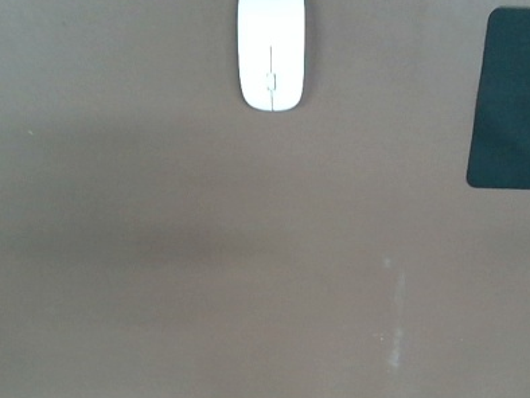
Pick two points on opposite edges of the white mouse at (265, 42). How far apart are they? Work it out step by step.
Actual size ≈ 5.8 cm
Opposite edges: (238, 42), (304, 42)
Apparent size = 304 − 238 = 66 px
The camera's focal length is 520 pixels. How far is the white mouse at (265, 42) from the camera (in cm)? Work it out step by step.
Distance = focal length × actual size ÷ apparent size = 520 × 5.8 ÷ 66 = 45.7 cm
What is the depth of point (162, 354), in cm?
59.6
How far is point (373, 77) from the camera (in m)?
0.476
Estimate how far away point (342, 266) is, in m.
0.547
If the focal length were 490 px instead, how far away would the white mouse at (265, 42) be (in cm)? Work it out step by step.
Distance = focal length × actual size ÷ apparent size = 490 × 5.8 ÷ 66 = 43.1 cm
